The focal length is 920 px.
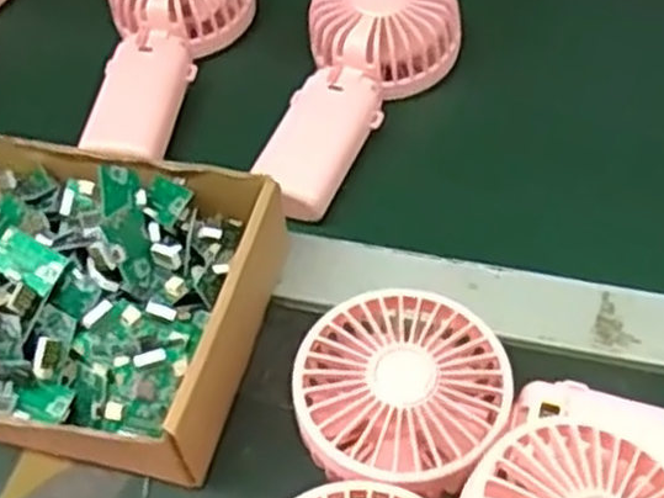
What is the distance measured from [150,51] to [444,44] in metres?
0.17

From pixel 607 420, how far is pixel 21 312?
0.820 ft

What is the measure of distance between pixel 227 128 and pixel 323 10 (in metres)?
0.09

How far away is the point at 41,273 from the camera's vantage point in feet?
1.33

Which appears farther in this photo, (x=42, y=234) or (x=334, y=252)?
(x=334, y=252)

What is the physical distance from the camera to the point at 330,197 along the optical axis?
48.5cm

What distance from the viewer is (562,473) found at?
12.20 inches

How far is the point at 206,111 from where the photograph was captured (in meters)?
0.55

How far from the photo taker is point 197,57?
56.0 cm

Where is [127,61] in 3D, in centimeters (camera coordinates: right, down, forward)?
(-11.6, -10.7, 53.5)

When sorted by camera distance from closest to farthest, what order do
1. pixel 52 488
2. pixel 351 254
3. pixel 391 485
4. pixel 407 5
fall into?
pixel 391 485 < pixel 52 488 < pixel 351 254 < pixel 407 5

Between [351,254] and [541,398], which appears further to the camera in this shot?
[351,254]

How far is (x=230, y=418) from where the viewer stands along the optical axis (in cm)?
41.2

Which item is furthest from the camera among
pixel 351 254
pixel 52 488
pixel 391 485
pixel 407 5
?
pixel 407 5

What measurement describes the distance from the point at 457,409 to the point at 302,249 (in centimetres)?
13.5

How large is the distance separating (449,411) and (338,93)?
0.21 meters

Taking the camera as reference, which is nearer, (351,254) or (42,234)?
(42,234)

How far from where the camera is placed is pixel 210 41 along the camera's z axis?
0.56 meters

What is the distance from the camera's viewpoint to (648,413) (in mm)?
373

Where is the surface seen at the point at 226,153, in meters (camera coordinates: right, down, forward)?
(-0.062, -0.056, 0.550)

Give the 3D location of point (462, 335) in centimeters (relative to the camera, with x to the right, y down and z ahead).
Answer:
(5.5, 3.7, 38.4)

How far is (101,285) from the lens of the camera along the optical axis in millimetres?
405

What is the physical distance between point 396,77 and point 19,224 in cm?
22.4
